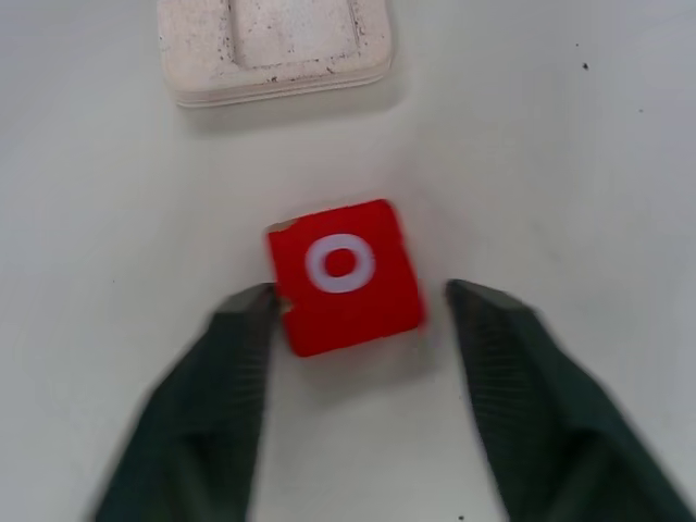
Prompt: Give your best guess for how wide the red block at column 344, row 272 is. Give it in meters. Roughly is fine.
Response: Roughly 0.03m

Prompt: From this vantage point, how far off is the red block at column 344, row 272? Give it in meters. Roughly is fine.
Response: Roughly 0.10m

